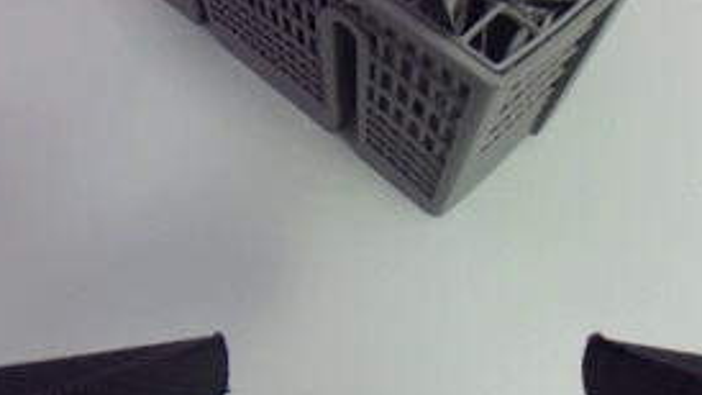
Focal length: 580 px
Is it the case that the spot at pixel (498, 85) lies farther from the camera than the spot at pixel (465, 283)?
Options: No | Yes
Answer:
No
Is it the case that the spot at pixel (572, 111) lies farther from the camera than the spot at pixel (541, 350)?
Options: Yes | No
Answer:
Yes
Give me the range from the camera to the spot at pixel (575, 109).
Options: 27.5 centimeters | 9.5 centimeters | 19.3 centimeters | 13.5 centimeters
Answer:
27.5 centimeters
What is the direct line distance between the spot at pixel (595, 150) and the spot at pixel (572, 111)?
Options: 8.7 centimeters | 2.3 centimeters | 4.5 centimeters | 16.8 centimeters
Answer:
2.3 centimeters
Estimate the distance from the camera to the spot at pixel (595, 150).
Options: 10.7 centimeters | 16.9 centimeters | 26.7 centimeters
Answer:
26.7 centimeters
